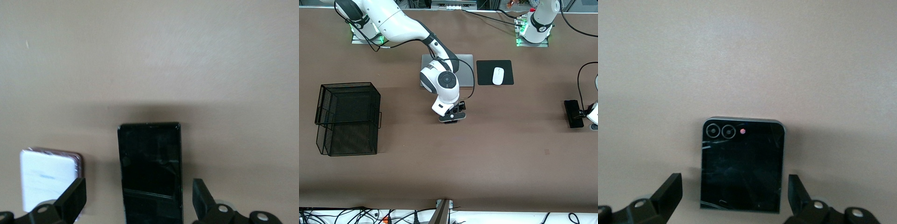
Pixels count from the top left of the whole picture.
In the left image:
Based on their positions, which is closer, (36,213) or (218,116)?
(36,213)

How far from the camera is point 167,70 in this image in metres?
0.19

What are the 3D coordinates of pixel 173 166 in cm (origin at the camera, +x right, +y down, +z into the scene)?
(2.4, 5.5, 18.8)

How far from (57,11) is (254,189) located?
0.29 m

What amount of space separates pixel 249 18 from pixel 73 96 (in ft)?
0.67

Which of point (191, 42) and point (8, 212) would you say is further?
point (191, 42)

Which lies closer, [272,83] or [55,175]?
[272,83]

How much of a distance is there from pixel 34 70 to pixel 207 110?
8.13 inches

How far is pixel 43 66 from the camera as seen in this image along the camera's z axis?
21.1cm

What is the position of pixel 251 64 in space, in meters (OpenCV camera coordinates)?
(0.102, -0.050, 0.182)

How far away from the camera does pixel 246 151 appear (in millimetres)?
197

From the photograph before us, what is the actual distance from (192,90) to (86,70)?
0.398 feet

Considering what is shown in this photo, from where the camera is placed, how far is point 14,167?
0.24 metres

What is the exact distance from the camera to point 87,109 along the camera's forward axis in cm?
21.4

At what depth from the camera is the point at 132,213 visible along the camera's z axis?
205mm

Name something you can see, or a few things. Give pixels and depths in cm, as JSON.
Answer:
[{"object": "slim black phone", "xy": [149, 170], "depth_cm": 19.3}]

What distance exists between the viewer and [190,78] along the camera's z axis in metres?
0.19

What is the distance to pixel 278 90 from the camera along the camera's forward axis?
18.3 cm
